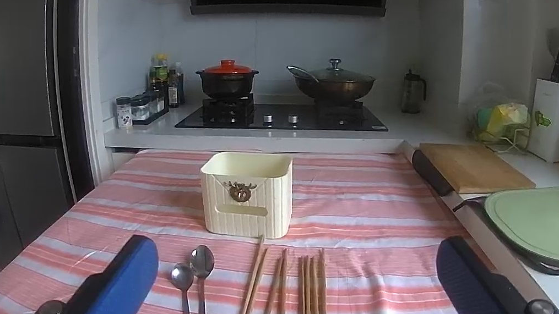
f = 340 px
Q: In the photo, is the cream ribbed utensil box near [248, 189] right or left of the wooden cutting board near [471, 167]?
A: left
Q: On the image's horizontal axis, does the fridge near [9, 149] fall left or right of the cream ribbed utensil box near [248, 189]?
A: left
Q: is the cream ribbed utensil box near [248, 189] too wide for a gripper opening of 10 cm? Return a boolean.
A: true
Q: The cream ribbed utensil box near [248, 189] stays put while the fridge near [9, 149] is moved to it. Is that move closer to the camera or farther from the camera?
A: closer
